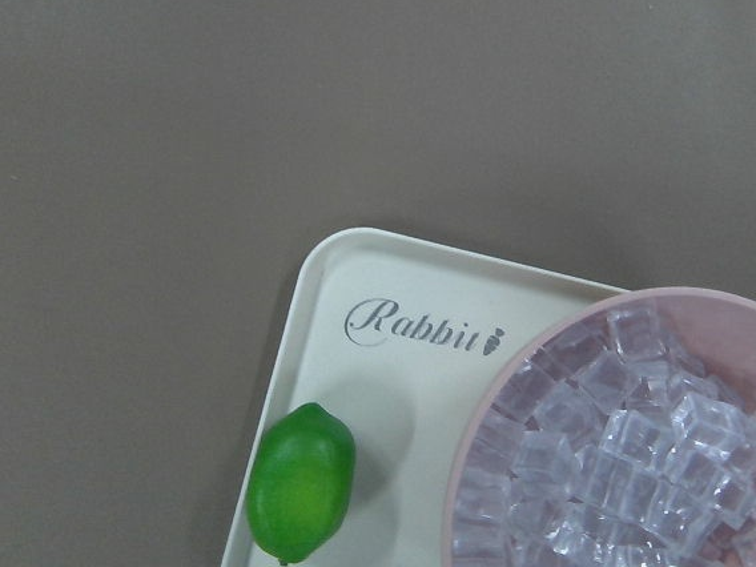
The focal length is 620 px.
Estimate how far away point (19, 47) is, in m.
0.328
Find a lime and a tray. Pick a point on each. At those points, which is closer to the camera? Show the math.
Lime: pixel (300, 479), depth ~ 28.1 cm
Tray: pixel (403, 326), depth ~ 33.9 cm
Comparison: 28.1 < 33.9
Answer: lime
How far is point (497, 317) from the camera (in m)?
0.346
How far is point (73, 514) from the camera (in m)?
0.312
